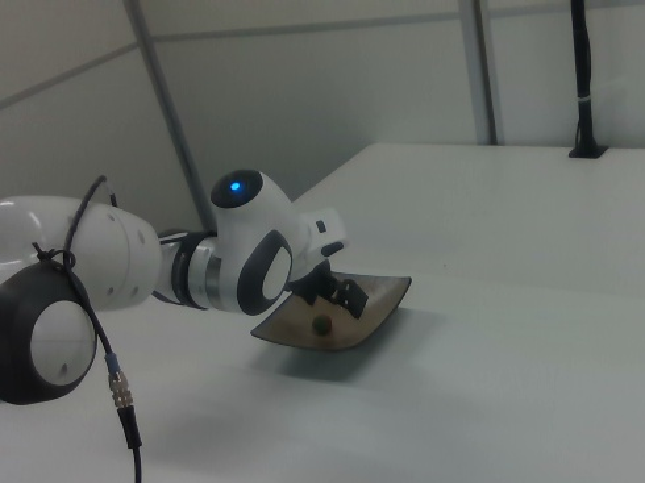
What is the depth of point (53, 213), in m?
0.713
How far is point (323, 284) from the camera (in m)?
1.183
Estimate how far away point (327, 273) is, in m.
1.182
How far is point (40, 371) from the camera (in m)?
0.620
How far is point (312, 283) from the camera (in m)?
1.165
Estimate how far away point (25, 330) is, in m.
0.610
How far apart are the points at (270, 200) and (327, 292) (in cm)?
23.8
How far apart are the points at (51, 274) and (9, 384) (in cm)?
9.7
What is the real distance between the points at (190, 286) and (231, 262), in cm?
6.8
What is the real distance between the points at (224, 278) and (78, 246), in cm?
27.6
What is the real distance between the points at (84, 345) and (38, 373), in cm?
4.4
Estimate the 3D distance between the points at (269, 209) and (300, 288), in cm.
18.5
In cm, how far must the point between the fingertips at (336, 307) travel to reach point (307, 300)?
4.8
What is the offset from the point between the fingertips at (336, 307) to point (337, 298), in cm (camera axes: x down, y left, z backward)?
-1.3, -1.0, 7.2
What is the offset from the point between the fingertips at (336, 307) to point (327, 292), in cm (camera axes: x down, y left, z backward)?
-2.1, 0.5, 8.9
